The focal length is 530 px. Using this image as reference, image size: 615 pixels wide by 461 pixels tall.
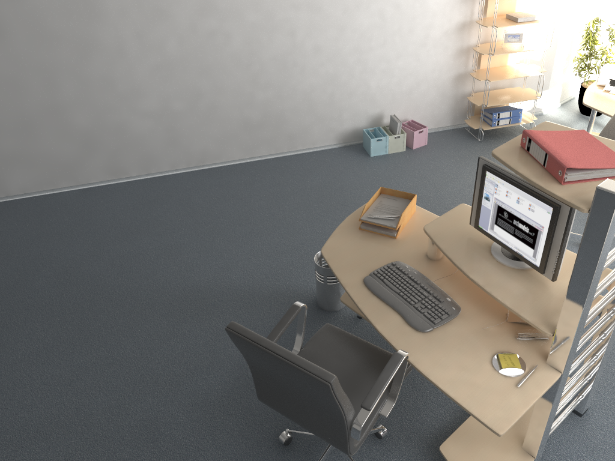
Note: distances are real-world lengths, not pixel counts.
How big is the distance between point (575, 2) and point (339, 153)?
2823mm

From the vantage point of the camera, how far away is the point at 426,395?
2.95 m

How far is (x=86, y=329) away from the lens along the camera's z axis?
3.55m

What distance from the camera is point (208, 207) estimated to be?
15.5ft

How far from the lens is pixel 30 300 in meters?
3.83

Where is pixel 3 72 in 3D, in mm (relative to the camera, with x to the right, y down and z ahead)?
(-2553, -1323, 4471)

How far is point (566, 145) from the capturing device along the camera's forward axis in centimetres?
201

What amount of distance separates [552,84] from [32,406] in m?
5.65

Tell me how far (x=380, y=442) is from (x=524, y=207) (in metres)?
1.39

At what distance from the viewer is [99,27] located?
175 inches

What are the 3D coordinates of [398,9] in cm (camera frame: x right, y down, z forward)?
(84, -204, 492)

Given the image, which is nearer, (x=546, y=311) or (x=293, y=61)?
(x=546, y=311)

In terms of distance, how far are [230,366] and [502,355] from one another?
1.66m

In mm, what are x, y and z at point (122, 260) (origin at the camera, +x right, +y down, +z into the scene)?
(-1446, 237, 4155)

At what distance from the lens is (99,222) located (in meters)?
4.63

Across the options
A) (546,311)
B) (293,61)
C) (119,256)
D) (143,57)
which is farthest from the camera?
(293,61)

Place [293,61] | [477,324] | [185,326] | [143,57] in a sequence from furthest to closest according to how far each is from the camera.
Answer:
[293,61] → [143,57] → [185,326] → [477,324]

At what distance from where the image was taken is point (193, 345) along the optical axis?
337cm

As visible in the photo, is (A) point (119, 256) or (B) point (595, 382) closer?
(B) point (595, 382)

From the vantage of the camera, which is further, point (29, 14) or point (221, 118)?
point (221, 118)

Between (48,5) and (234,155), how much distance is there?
6.63 feet

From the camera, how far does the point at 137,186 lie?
5116mm

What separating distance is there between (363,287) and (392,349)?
80cm
